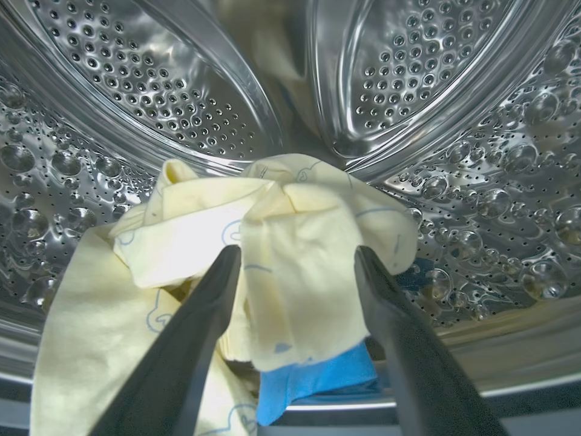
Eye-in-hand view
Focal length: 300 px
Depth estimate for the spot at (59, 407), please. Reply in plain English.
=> Roughly 14.1 centimetres from the viewpoint.
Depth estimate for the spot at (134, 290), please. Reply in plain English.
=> Roughly 17.6 centimetres from the viewpoint.
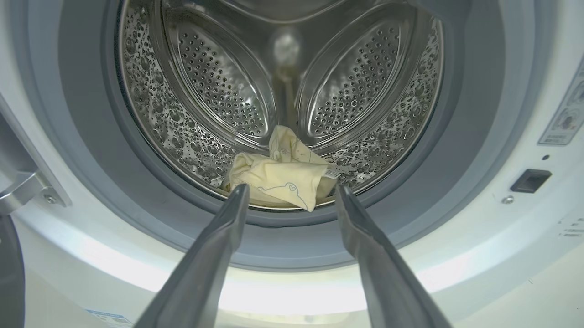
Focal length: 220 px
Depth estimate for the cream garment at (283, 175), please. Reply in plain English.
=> Roughly 31.0 centimetres from the viewpoint.
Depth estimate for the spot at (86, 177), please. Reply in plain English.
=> Roughly 17.2 centimetres from the viewpoint.
